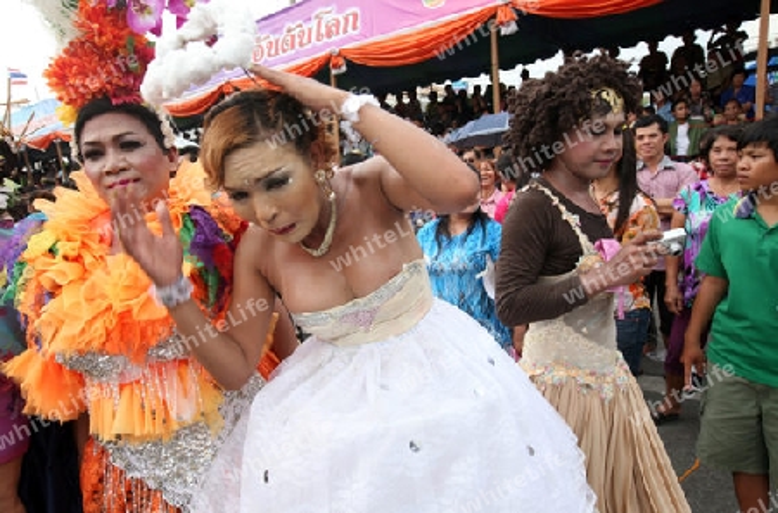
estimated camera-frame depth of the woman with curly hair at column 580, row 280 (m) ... 2.48
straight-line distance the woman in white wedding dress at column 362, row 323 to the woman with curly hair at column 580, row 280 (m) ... 0.78
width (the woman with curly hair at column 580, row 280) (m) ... 0.47
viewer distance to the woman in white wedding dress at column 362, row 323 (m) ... 1.99
